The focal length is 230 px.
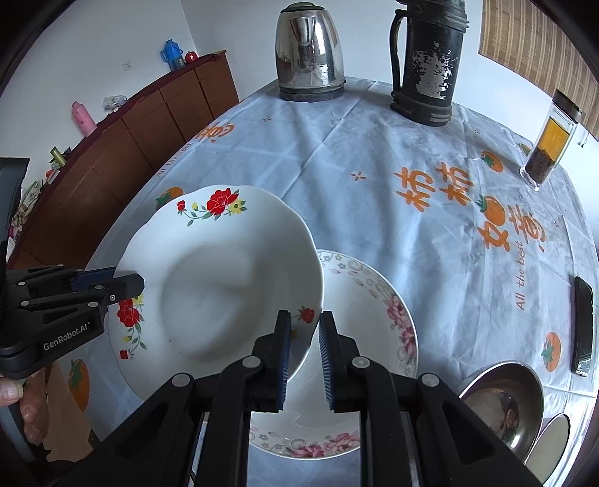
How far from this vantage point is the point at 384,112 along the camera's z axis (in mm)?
380

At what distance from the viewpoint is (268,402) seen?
64 mm

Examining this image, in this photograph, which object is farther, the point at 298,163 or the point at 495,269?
the point at 298,163

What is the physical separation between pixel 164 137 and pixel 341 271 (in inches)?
81.08

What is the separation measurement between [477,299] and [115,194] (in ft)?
6.885

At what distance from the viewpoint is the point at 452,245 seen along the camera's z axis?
0.226m

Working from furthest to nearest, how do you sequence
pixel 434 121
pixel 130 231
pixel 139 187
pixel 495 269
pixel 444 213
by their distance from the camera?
1. pixel 139 187
2. pixel 434 121
3. pixel 130 231
4. pixel 444 213
5. pixel 495 269

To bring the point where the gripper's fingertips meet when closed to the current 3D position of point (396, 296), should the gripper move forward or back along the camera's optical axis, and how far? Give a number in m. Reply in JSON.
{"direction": "forward", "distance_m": 0.039}

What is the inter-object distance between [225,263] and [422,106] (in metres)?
0.438

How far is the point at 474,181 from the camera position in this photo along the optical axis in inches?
10.65

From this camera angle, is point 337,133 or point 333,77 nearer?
point 337,133

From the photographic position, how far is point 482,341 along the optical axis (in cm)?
17.1

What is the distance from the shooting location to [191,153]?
376 millimetres

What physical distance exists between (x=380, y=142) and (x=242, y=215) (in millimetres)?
278

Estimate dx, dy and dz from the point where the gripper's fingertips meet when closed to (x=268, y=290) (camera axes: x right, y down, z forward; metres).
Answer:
(-0.024, -0.015, 0.024)

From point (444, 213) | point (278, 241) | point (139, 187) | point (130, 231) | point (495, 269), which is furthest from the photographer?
point (139, 187)

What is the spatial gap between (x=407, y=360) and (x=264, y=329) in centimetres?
10.8

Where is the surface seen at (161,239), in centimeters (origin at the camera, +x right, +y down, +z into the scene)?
(-12.0, -1.6, 17.0)

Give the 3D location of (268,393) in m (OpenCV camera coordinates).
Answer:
(-0.011, 0.045, 0.066)

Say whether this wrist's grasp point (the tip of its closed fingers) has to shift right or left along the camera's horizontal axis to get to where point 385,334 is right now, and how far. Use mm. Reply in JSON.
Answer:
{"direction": "right", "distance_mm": 67}

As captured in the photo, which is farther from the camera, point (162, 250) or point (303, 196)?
point (303, 196)

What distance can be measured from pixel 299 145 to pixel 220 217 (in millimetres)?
229

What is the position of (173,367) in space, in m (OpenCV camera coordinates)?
(-0.094, 0.080, 0.135)

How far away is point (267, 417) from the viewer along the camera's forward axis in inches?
6.11

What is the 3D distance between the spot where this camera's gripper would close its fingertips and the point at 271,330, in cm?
2.5

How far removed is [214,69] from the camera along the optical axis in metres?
1.512

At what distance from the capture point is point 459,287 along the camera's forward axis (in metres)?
0.202
